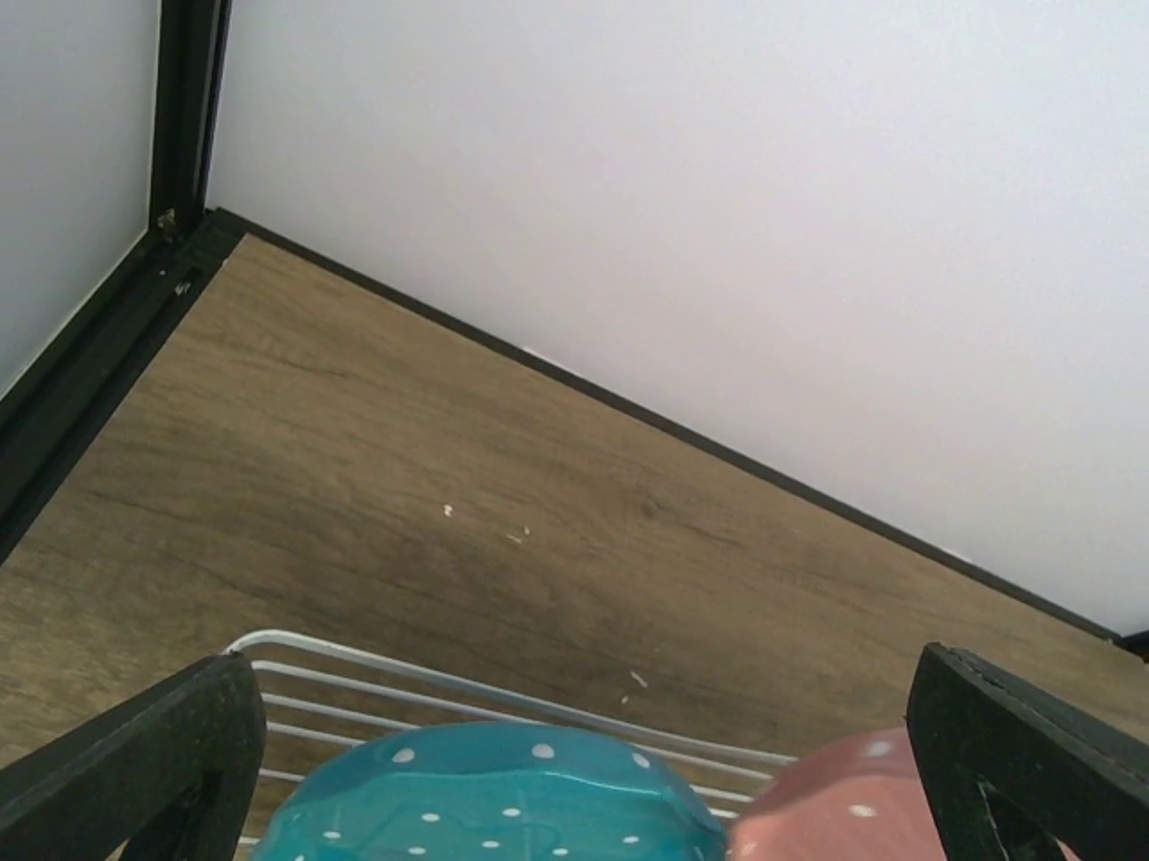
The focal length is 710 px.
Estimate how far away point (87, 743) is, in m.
0.07
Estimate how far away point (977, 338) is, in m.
0.57
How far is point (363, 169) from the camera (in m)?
0.52
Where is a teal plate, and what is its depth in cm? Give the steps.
Location: (476, 799)
Edge pixels: (297, 791), (693, 791)
Size in pixels = 693 − 297 = 396 px
True size ≈ 14.6 cm
Depth = focal length × true size / size in pixels = 710 × 14.6 / 396 = 26.2 cm
